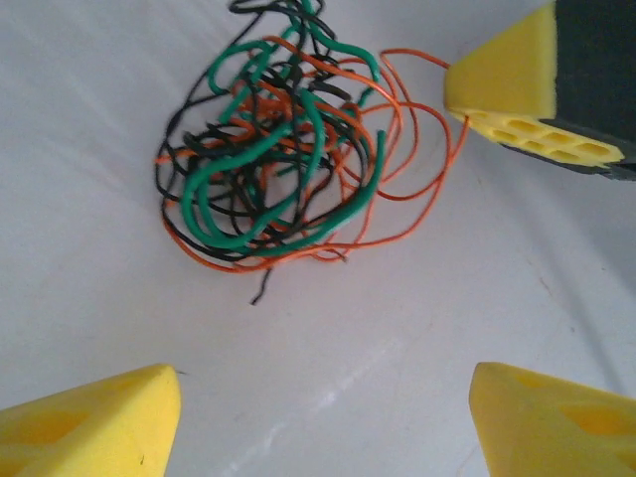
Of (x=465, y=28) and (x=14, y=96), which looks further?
(x=465, y=28)

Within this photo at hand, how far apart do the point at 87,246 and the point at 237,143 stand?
6.6 centimetres

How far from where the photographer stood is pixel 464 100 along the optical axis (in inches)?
5.56

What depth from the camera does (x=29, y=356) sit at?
131 millimetres

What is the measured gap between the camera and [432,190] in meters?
0.207

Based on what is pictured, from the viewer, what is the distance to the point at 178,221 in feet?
0.509

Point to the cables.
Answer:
[278,149]

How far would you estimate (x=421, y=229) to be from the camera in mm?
202

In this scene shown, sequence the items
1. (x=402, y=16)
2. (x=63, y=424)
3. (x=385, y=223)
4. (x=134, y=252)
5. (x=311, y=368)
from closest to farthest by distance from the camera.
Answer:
(x=63, y=424) < (x=134, y=252) < (x=311, y=368) < (x=385, y=223) < (x=402, y=16)

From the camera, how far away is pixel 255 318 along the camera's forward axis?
0.163 meters

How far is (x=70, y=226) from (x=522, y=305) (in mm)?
228

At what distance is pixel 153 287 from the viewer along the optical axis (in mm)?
149

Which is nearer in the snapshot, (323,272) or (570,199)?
(323,272)

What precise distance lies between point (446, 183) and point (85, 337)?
182 mm

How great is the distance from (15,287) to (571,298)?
0.285m

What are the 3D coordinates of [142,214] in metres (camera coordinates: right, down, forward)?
(-0.068, -0.009, 0.150)

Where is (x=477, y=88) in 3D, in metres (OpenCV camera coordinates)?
(0.056, -0.052, 0.137)

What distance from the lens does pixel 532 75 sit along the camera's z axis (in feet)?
0.399
